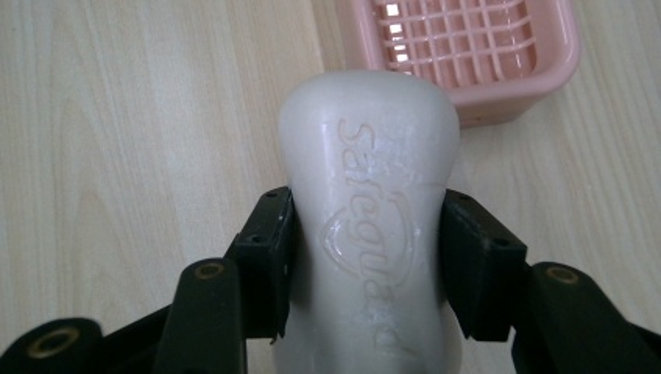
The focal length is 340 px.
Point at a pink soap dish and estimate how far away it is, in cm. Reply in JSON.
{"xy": [476, 55], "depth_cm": 15.4}
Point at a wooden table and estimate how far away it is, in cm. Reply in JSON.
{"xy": [141, 155], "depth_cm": 15.4}
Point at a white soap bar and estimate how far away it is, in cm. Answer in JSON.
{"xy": [367, 195], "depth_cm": 7.1}
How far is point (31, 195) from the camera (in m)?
0.151
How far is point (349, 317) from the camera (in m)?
0.068
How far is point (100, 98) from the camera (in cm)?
15.7
